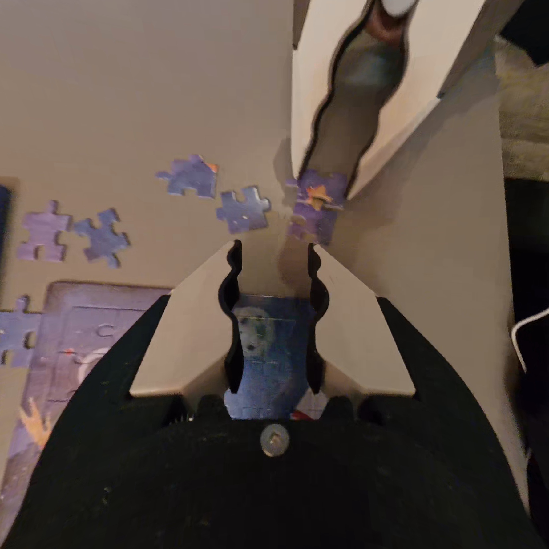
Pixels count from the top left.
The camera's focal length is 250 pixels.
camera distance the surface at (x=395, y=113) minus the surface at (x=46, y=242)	-0.04 m
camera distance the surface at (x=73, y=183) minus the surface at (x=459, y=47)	0.07 m
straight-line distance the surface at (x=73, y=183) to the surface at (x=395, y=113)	0.21 m
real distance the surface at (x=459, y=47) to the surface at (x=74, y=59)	0.25 m
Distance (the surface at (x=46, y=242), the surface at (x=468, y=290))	0.29 m
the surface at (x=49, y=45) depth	0.19 m
